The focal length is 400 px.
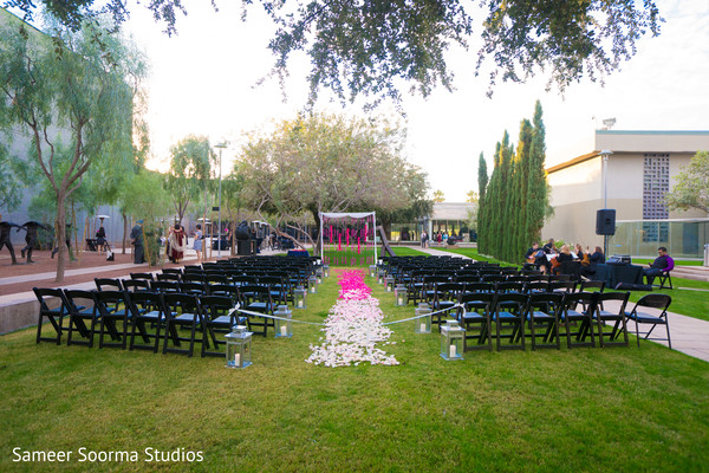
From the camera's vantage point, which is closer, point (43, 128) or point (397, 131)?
point (43, 128)

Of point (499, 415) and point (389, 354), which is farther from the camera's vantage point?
point (389, 354)

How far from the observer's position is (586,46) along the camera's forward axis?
4305mm

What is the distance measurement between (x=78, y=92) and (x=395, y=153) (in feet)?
54.7

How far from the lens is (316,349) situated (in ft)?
17.5

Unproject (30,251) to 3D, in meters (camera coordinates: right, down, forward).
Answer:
(-12.60, 0.57, 15.40)

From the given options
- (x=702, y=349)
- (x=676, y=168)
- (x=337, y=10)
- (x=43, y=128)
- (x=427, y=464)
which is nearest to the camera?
(x=427, y=464)

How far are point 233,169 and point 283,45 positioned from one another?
20.2 meters

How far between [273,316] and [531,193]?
666 inches

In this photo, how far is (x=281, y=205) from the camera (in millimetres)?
20547

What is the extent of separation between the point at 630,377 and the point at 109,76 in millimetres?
11495

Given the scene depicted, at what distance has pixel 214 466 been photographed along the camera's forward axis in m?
2.64

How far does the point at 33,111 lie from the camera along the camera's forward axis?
9398mm

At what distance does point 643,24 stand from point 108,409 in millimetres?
6443

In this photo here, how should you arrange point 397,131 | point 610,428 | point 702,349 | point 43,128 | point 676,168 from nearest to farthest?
point 610,428 < point 702,349 < point 43,128 < point 397,131 < point 676,168

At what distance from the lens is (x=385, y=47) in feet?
15.4

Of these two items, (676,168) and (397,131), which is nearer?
(397,131)

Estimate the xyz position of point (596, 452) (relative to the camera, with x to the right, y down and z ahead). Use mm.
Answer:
(1736, 1549, 2848)

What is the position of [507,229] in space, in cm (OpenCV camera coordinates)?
(881, -37, 2281)

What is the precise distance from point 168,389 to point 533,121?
19885mm

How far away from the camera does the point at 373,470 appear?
2629 millimetres

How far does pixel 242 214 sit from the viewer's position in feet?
129

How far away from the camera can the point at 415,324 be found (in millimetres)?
6574
